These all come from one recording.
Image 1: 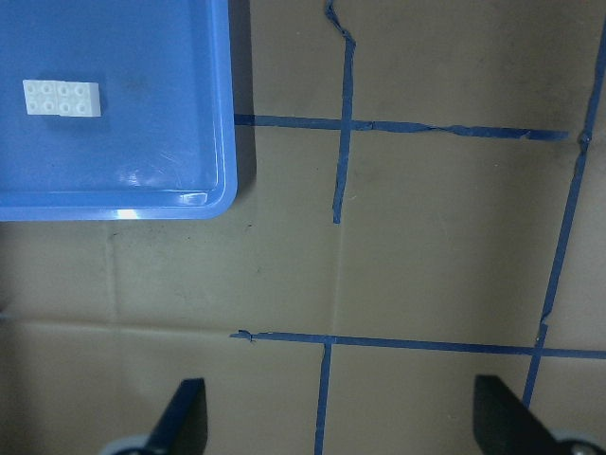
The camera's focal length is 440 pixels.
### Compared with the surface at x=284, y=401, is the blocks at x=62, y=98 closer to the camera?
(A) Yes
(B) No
(A)

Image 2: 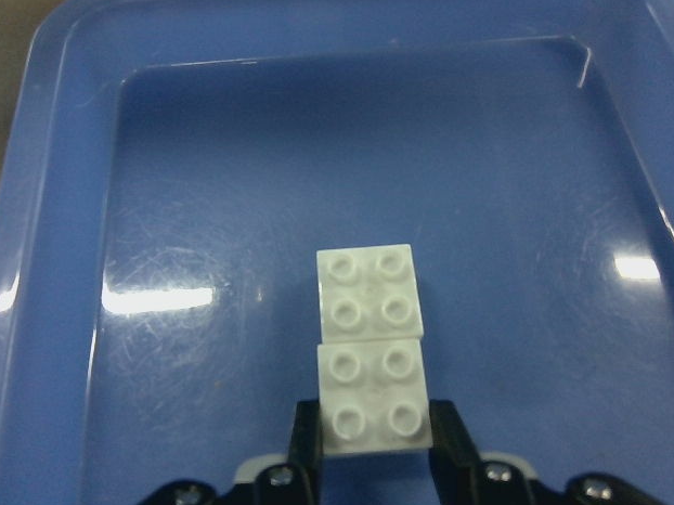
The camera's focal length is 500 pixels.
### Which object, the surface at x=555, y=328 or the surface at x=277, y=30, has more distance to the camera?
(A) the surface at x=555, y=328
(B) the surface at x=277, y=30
(B)

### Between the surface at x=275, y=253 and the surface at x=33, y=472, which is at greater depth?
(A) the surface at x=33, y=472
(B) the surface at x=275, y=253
(B)

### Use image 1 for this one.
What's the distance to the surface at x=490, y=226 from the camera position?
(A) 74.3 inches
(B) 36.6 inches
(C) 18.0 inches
(C)

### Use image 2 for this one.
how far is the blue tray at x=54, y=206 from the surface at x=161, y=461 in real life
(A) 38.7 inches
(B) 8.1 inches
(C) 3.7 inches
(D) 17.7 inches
(C)

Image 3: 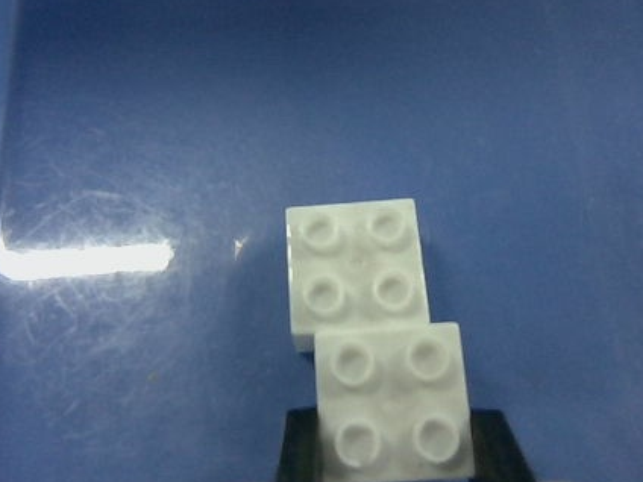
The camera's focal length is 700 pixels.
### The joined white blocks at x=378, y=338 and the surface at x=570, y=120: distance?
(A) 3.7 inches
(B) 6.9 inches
(A)

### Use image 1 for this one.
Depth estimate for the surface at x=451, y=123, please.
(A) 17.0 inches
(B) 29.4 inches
(A)

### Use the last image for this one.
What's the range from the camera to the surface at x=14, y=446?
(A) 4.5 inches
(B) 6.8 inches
(B)

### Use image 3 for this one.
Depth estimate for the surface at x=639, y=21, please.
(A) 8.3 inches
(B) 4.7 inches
(A)

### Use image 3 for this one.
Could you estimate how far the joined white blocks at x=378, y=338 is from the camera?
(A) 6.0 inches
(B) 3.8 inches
(A)

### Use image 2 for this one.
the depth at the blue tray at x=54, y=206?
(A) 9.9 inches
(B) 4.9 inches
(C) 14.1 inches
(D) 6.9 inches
(D)

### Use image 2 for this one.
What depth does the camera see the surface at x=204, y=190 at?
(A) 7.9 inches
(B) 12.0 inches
(A)

